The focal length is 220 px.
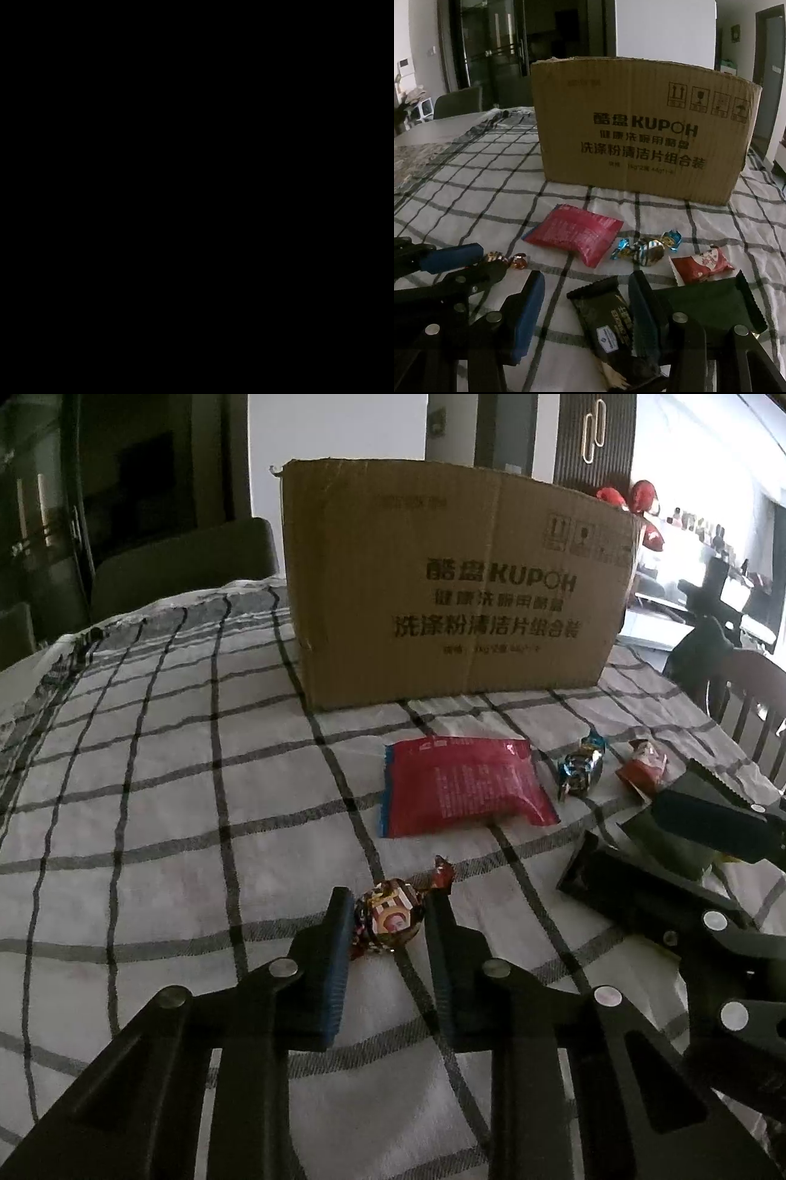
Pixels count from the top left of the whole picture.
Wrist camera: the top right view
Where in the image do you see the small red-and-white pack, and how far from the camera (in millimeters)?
(702, 265), 147 millimeters

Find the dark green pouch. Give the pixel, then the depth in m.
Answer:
(714, 303), 0.115 m

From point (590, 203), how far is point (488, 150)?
0.875ft

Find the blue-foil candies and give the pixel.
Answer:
(649, 247)

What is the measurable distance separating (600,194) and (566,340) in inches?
6.58

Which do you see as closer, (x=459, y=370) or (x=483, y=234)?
(x=459, y=370)

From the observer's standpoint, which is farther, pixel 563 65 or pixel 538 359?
pixel 563 65

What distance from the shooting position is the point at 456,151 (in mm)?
409

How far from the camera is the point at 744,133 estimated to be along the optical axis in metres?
0.17

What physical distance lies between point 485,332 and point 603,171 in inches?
8.19

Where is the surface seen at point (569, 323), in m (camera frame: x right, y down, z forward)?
(-0.015, 0.088, 0.132)

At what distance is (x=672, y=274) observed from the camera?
6.28 inches

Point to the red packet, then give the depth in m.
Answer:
(576,237), 0.176 m

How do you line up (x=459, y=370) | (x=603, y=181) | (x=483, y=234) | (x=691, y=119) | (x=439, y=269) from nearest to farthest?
(x=459, y=370), (x=439, y=269), (x=691, y=119), (x=483, y=234), (x=603, y=181)

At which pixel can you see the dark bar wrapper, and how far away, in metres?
[612,330], 0.119 metres

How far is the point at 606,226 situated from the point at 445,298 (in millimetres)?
140

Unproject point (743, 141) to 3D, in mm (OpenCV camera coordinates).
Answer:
(152, -58, 173)

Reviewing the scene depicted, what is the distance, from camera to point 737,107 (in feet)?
0.51

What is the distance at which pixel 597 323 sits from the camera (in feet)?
0.41

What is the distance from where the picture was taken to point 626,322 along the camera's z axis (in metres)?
0.12

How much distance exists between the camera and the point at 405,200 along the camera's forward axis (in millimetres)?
269

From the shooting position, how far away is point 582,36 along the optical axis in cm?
126.6
